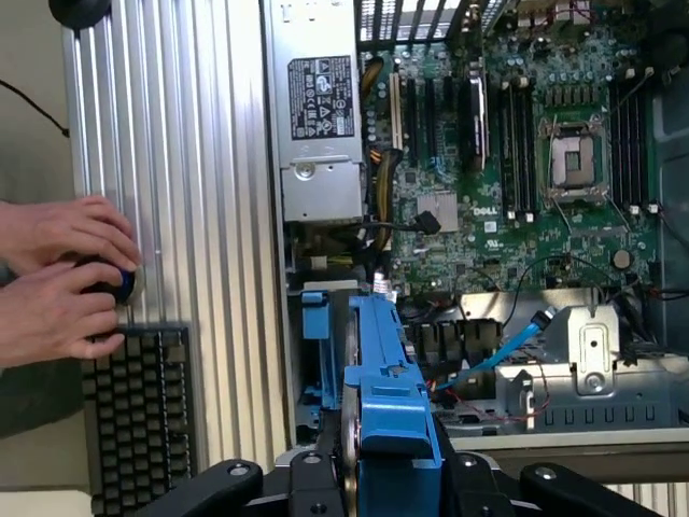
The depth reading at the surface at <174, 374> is 488 mm.
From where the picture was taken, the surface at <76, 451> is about 668 mm away.
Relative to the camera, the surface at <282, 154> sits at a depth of 339 mm.
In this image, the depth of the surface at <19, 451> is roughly 675 mm.
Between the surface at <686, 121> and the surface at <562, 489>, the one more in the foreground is the surface at <562, 489>.
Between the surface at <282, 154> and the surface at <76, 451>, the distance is 632 mm.
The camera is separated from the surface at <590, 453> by 339 mm.
